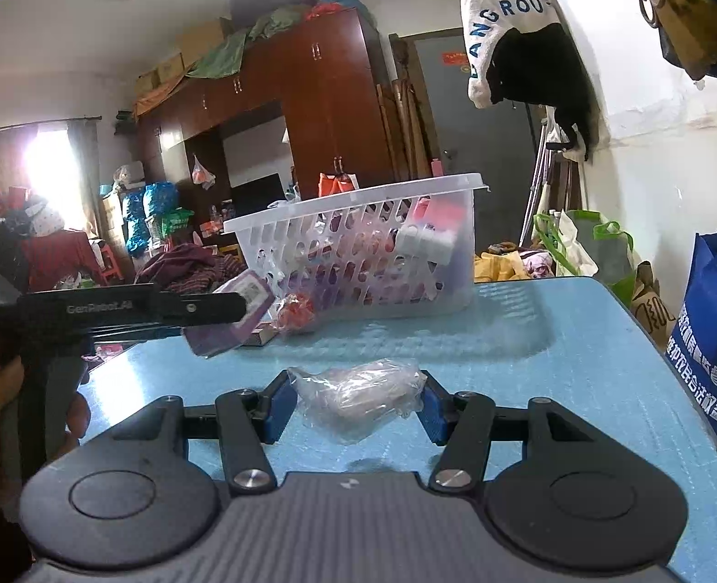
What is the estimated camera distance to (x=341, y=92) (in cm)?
223.5

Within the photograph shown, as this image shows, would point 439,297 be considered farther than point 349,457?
Yes

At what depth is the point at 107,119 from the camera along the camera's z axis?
9.178 feet

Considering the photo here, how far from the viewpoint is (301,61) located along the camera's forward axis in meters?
2.223

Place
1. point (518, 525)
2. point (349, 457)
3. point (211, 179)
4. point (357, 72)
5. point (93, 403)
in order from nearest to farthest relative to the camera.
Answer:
point (518, 525), point (349, 457), point (93, 403), point (357, 72), point (211, 179)

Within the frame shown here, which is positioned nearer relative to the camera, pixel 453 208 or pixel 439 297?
pixel 453 208

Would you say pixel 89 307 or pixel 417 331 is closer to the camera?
pixel 89 307

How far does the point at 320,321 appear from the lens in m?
0.367

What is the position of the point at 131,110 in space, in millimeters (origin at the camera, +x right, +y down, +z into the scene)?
(-2647, -2143, 2952)

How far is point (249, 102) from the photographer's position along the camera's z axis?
247.8 cm

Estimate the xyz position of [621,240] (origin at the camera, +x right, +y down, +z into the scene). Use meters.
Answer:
(0.586, -0.117, 0.592)

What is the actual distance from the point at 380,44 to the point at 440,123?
928 millimetres

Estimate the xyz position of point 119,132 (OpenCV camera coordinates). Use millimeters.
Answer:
(-2795, -1891, 2975)

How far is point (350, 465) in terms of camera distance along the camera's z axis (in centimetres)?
15.8

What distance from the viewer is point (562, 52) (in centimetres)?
86.7

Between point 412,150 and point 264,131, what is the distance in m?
1.483

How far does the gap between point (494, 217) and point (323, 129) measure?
1468 mm

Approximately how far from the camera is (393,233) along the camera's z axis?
0.303 m

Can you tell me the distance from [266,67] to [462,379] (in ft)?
9.694

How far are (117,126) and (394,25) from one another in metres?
3.207

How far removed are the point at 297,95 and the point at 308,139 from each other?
0.391 m

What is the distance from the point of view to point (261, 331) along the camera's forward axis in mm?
334

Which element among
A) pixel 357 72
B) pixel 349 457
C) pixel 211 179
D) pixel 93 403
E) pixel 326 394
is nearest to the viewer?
pixel 326 394
